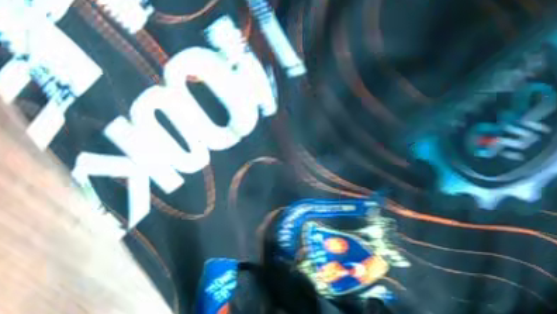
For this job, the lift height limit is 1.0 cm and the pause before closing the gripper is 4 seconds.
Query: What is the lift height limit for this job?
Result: The lift height limit is 1.0 cm.
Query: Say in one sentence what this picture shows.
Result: It is a blurry close-up of a dark surface with thin orange curving lines, large white lettering and some colourful logo-like designs.
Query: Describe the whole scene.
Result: A dark surface patterned with wavy orange lines fills most of the view, with bold white lettering running diagonally at the left. A blue design with orange and pale yellow parts sits near the bottom, and a teal gear-like emblem is at the right. A pale, light-brown area shows in the lower left corner, and the picture is blurry.
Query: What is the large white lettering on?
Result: The dark surface with orange lines
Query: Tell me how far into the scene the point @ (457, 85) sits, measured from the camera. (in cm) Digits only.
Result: 14.0
